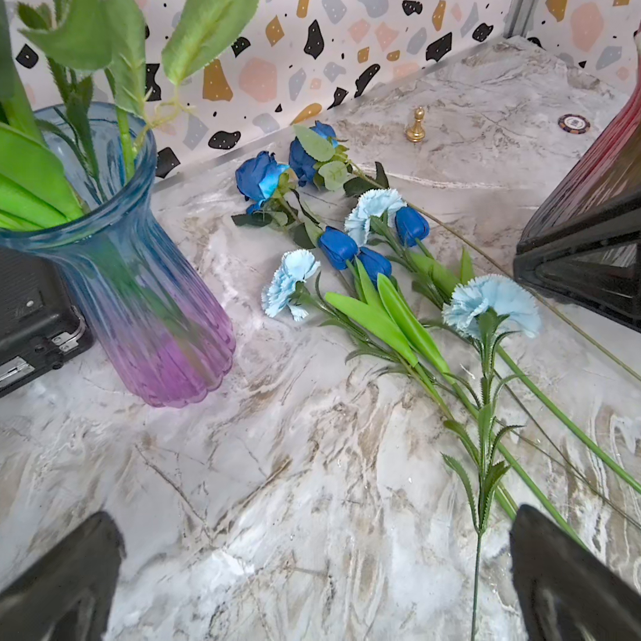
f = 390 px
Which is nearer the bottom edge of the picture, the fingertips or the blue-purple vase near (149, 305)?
The fingertips are nearer the bottom of the picture than the blue-purple vase near (149, 305).
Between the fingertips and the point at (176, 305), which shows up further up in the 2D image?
The point at (176, 305) is further up in the 2D image.
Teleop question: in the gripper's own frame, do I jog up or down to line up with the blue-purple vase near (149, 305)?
Go down.
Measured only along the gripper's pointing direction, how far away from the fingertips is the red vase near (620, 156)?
25.3 cm in the pointing direction.
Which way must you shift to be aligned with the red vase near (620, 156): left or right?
right
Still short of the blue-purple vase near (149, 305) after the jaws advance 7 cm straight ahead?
Yes
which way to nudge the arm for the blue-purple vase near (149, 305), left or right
Left, I think.
